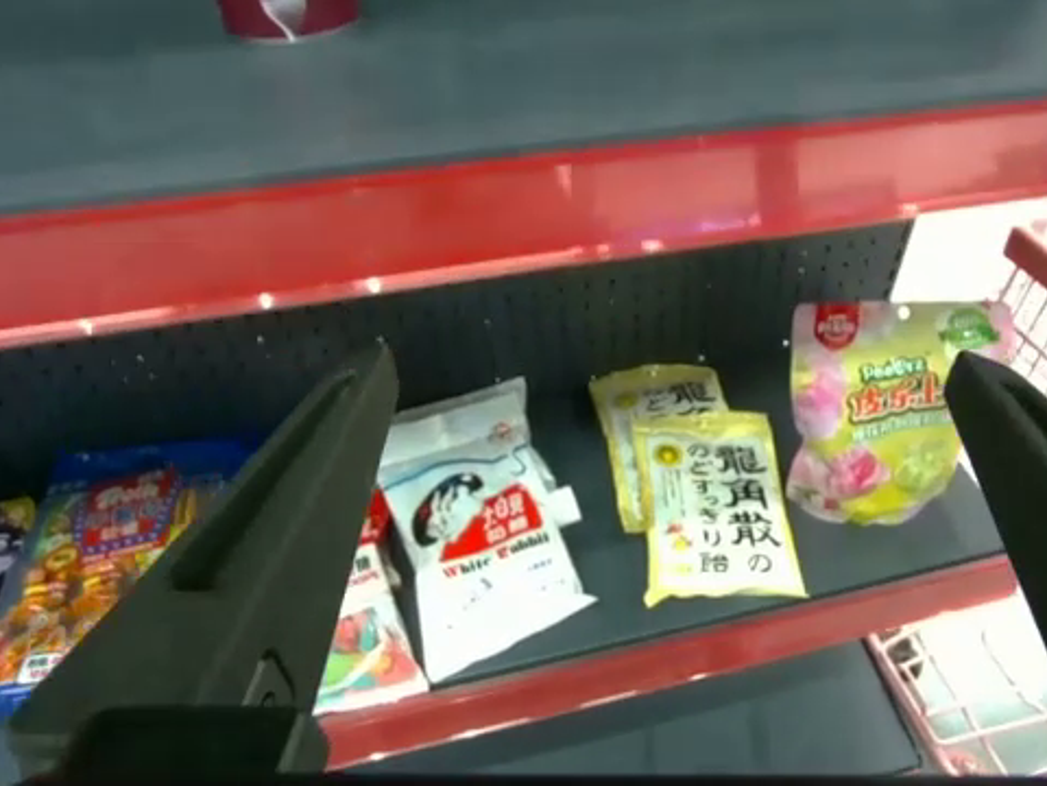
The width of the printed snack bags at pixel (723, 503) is 0.126 meters.
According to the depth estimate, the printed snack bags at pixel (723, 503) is 0.620 meters from the camera.
